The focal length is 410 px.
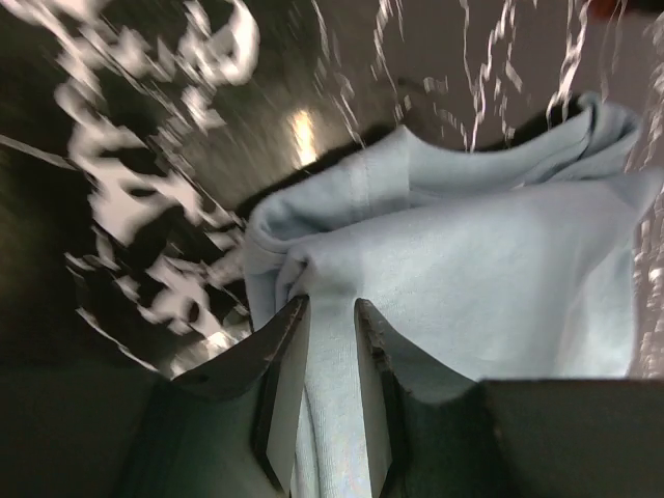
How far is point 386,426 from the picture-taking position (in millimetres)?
66

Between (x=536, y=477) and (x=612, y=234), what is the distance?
24.9 centimetres

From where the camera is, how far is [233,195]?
129mm

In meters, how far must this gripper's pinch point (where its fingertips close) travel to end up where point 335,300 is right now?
0.004

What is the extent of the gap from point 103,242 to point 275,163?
5.7cm

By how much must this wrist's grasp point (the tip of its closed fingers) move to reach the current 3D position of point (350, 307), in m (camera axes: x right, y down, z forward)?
(0.008, 0.001, 0.001)

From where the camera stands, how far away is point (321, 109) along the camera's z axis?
0.14 m

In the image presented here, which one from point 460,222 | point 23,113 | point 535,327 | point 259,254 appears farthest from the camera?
point 535,327

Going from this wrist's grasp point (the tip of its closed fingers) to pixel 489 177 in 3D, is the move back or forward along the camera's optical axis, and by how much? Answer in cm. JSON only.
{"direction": "forward", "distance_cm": 4.5}

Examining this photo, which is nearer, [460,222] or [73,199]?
[73,199]

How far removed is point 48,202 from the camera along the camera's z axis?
102 mm

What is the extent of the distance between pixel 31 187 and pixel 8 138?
12 mm

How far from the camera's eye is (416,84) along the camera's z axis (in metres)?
0.16

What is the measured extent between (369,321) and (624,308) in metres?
0.23

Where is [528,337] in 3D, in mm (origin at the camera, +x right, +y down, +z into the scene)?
(106, 46, 219)

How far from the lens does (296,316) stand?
120mm

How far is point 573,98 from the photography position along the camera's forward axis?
0.728 ft

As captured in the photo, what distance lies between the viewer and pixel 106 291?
11.6 centimetres

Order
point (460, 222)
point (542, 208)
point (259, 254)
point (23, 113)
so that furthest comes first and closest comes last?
1. point (542, 208)
2. point (460, 222)
3. point (259, 254)
4. point (23, 113)

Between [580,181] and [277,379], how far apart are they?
221 mm

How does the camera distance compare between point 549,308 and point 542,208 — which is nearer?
point 542,208

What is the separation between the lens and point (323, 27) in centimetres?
12.8

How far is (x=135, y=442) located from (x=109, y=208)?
0.09 metres

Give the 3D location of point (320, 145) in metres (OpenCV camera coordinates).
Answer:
(-0.005, -0.037, 0.141)

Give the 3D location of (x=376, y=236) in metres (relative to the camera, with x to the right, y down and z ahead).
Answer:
(0.016, -0.006, 0.148)

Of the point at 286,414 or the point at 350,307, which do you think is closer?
the point at 286,414

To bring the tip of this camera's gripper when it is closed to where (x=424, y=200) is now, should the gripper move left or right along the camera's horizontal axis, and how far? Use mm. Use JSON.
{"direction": "right", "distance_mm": 41}
